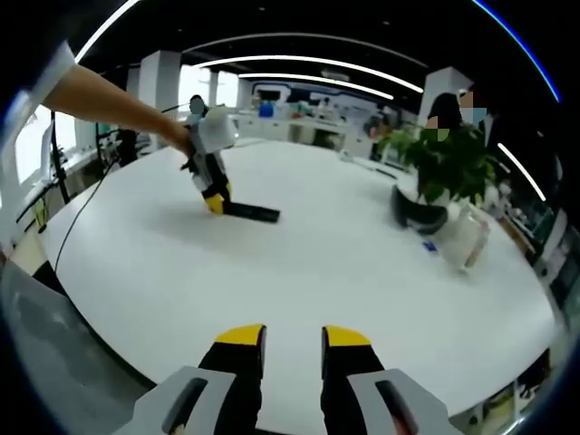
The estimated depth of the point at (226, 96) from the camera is four hundred forty-one centimetres.
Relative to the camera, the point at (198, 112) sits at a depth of twenty-five centimetres.
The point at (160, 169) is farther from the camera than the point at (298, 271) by twenty-nine centimetres.
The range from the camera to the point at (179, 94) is three hundred nine centimetres.
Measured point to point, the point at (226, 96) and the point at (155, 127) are five hundred ninety-six centimetres apart.
